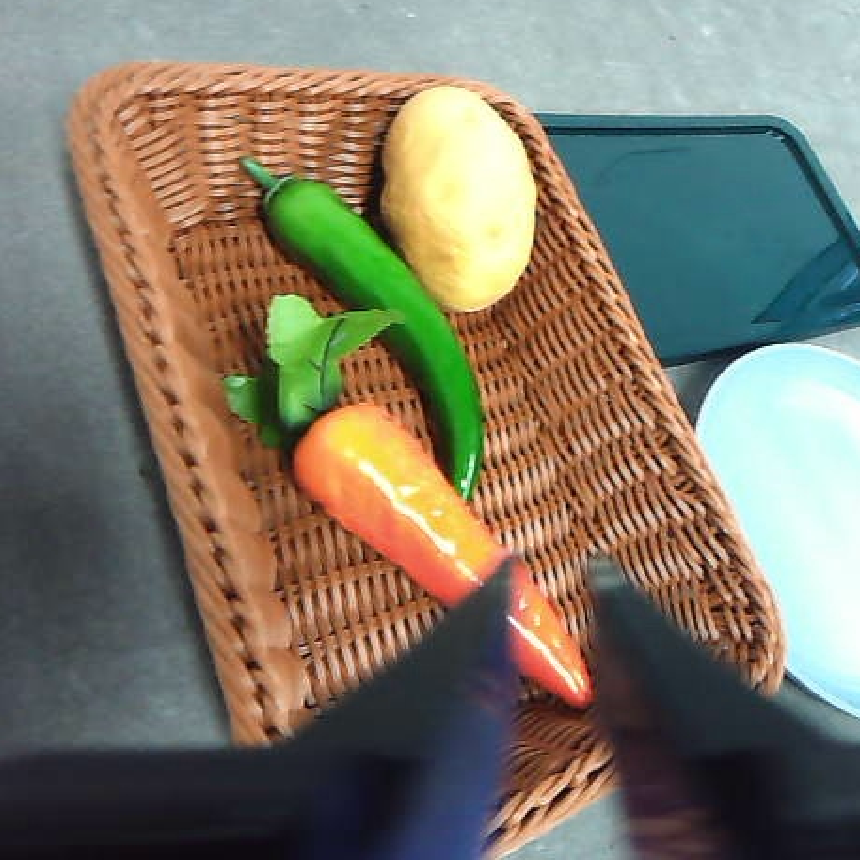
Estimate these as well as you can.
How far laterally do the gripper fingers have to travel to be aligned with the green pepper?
0.050 m left
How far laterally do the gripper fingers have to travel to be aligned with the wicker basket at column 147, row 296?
0.128 m left
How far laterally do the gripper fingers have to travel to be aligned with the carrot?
0.050 m left
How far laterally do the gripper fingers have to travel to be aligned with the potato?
0.038 m left
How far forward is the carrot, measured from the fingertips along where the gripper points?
0.160 m
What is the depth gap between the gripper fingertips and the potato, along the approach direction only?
0.240 m
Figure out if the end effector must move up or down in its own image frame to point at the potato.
up
